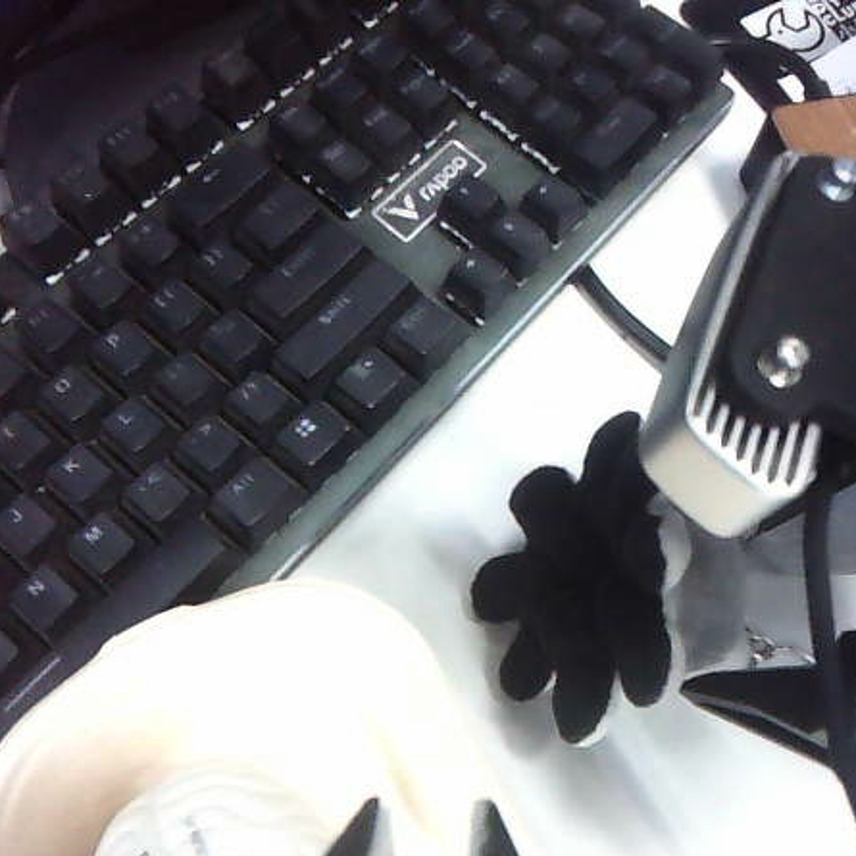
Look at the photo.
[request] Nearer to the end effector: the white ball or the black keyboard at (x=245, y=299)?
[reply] the white ball
